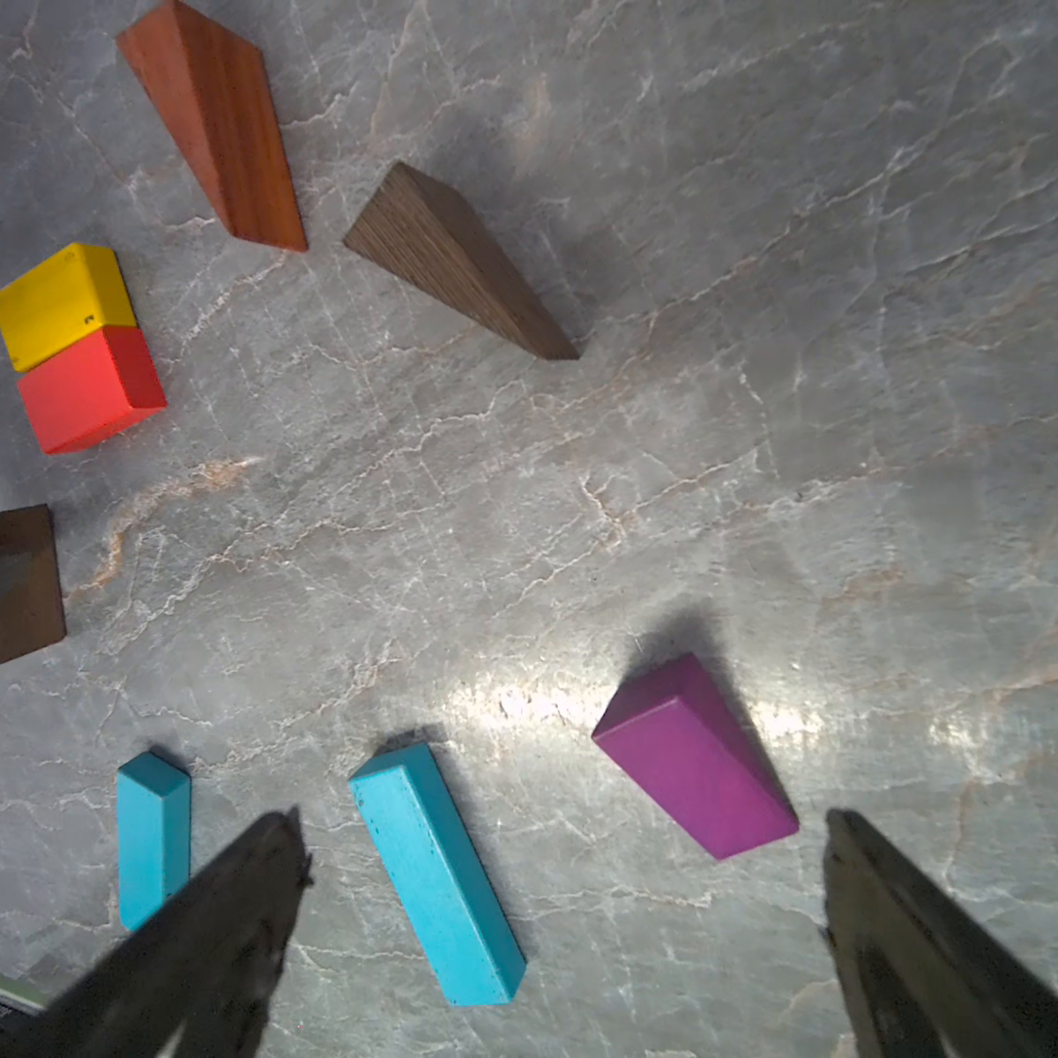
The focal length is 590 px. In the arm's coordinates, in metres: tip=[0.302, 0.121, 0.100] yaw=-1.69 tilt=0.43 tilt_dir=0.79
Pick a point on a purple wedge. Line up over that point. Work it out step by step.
Purple wedge: pixel (696, 760)
Spot straight below the gripper: (659, 634)
Gap right in the image ~ 0.015 m
Gap up in the image ~ -0.024 m
Image right, in the arm's axes = (cos(yaw), sin(yaw)) = (cos(-1.69), sin(-1.69)) = (-0.119, -0.993)
Image up, in the arm's axes = (-sin(yaw), cos(yaw)) = (0.993, -0.119)
Move = gap right * image right + gap up * image up = 0.015 * (-0.119, -0.993) + (-0.024) * (0.993, -0.119) = (-0.026, -0.012) m
New position = tip + move = (0.302, 0.121) + (-0.026, -0.012) = (0.276, 0.109) m
Distance to move = sqrt((-0.026)**2 + (-0.012)**2) = 0.029 m
Already lined up (within 0.02 m)? 0.029 >= 0.02, so no
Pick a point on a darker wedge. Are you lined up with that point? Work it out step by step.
Darker wedge: pixel (462, 266)
Spot straight below the gripper: (659, 634)
Gap right in the image ~ -0.047 m
Gap up in the image ~ 0.096 m
Image right, in the arm's axes = (cos(yaw), sin(yaw)) = (cos(-1.69), sin(-1.69)) = (-0.119, -0.993)
Image up, in the arm's axes = (-sin(yaw), cos(yaw)) = (0.993, -0.119)
Move = gap right * image right + gap up * image up = -0.047 * (-0.119, -0.993) + 0.096 * (0.993, -0.119) = (0.101, 0.035) m
New position = tip + move = (0.302, 0.121) + (0.101, 0.035) = (0.403, 0.156) m
Distance to move = sqrt(0.101**2 + 0.035**2) = 0.107 m
Lined up (within 0.02 m)? 0.107 >= 0.02, so no
